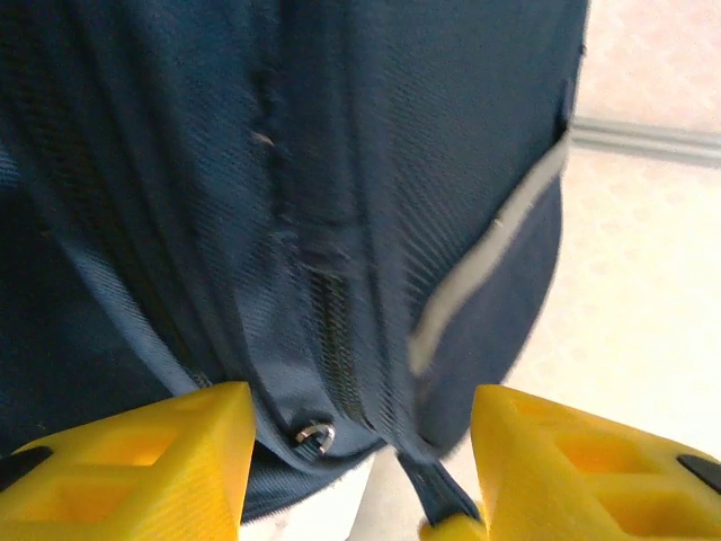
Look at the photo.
Which one is farther, camera-wise: the surface at (160,393) or the surface at (649,390)? Answer: The surface at (649,390).
Depth to the surface at (225,378), please. Answer: 9.2 centimetres.
Can you see whether the surface at (230,177) or the surface at (676,264) is farther from the camera? Answer: The surface at (676,264).
For the log: distance between the surface at (649,390) and the surface at (676,264)? Answer: 18.6 centimetres.
Please report the distance between the lens and the surface at (516,396). Answer: 8.3 centimetres.
How far apart are the surface at (516,396) and the surface at (230,177) in real space, point to point? Answer: 6.5 centimetres.
Where along the depth axis is the surface at (168,219), counting from the camera? Answer: 7.3 centimetres.
